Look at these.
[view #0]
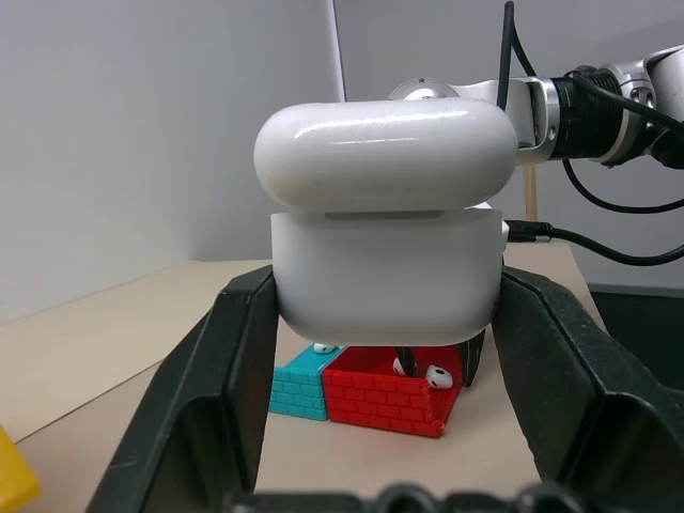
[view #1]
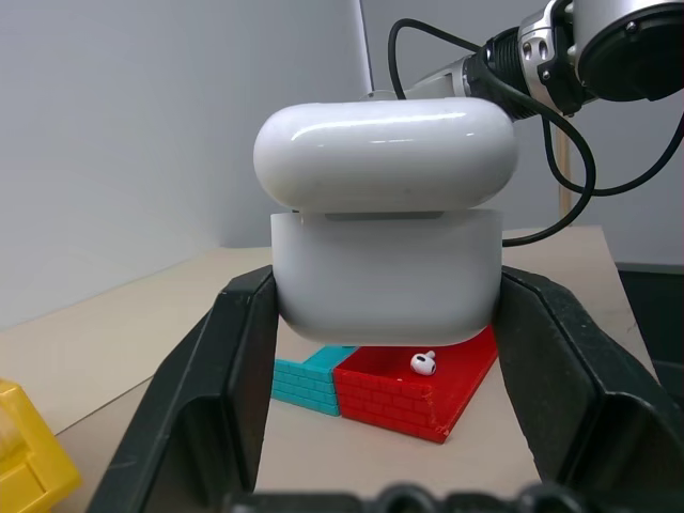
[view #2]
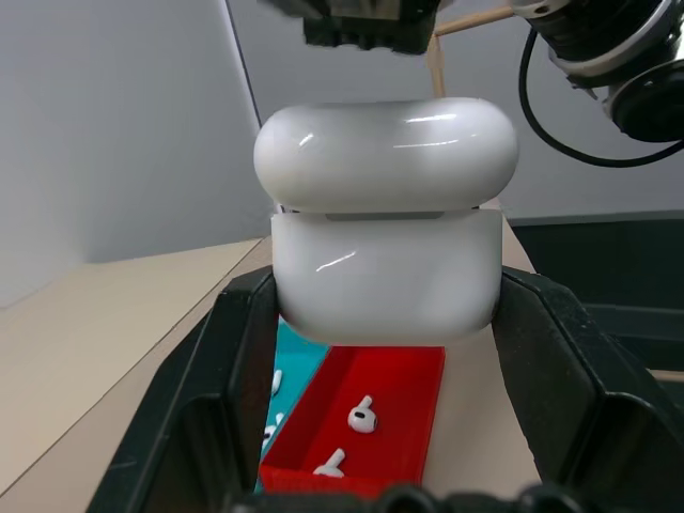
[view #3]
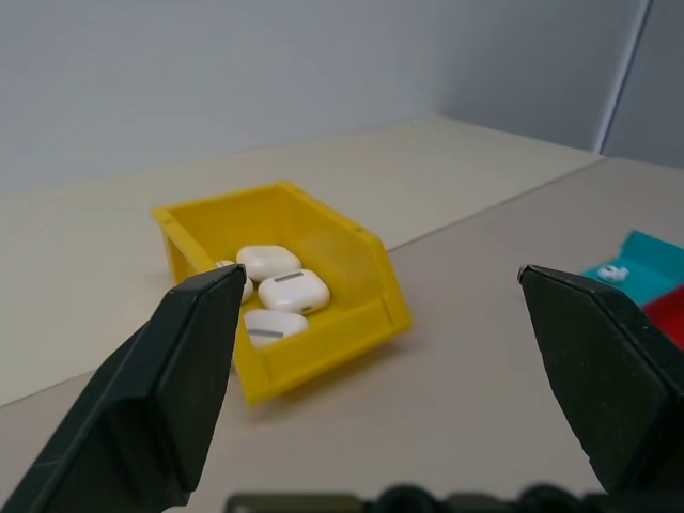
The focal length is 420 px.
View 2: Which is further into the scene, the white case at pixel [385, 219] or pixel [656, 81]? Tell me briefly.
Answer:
Pixel [656, 81].
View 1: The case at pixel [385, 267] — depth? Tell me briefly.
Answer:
3.5 inches.
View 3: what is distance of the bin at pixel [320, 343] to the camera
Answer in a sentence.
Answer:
It's 9.3 inches away.
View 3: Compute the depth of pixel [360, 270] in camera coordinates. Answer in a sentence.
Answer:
Its depth is about 11.1 inches.
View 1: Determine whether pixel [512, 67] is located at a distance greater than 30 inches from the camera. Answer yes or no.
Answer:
No
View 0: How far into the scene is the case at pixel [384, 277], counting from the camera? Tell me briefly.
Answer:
Roughly 3.4 inches.
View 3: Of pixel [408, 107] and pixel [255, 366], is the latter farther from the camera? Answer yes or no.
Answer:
No
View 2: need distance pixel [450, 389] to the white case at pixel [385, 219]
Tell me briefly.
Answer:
Straight line: 8.7 inches.
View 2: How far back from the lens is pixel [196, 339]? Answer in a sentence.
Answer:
I'd say 2.7 inches.
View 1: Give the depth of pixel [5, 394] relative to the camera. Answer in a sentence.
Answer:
It's roughly 8.3 inches from the lens.
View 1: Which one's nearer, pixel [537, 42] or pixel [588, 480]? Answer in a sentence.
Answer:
Pixel [588, 480] is closest.
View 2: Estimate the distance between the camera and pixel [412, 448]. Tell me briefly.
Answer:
Close to 9.2 inches.
